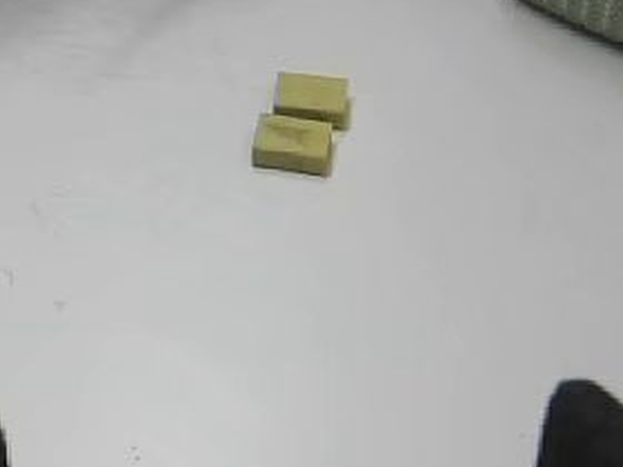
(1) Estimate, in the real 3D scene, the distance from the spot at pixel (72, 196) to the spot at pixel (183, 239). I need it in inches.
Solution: 2.0
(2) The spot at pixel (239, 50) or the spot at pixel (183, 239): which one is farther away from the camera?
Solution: spot at pixel (239, 50)
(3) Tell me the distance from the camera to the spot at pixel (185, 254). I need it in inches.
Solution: 16.5
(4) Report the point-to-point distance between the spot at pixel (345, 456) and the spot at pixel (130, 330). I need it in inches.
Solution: 3.6
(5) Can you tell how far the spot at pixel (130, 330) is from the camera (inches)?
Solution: 15.6
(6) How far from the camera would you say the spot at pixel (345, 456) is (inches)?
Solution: 14.5
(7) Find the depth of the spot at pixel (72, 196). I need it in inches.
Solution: 17.1
